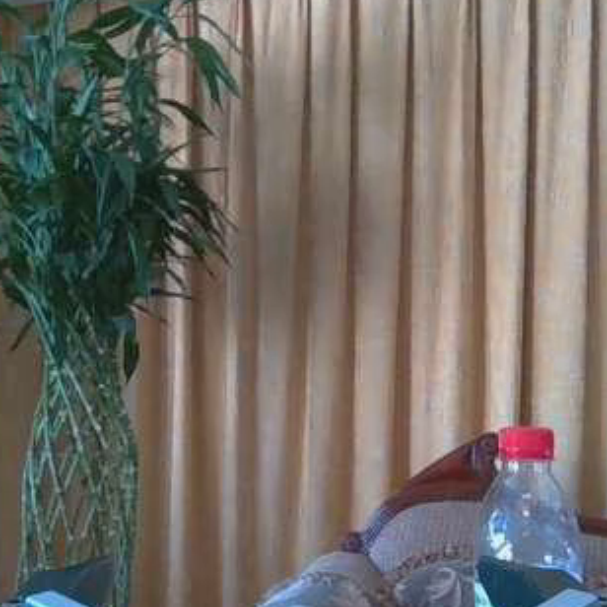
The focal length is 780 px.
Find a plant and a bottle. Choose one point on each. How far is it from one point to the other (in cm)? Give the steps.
Plant: at (81, 203), depth: about 187.6 cm
Bottle: at (527, 521), depth: about 44.7 cm
Difference in the image plane: about 78.7 cm
Depth difference = 187.6 - 44.7 = 142.9 cm
Distance = sqrt(difference in the image plane^2 + depth difference^2) = sqrt(78.7^2 + 142.9^2) = 163.1 cm
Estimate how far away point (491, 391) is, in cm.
233.4
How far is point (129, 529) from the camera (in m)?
2.01
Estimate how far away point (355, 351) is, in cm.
247.6
